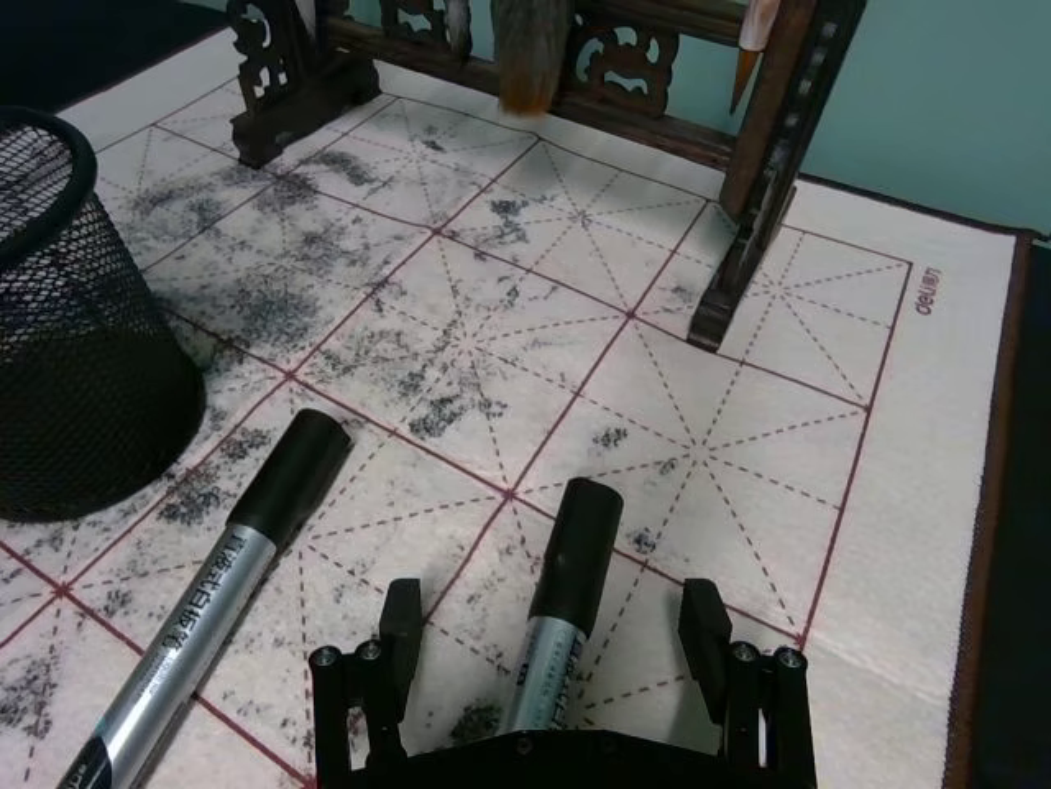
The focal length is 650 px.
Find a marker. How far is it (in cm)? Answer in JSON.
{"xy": [289, 485], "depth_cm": 20.4}
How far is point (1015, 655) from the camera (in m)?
0.185
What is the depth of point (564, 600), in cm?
18.0
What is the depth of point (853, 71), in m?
0.311
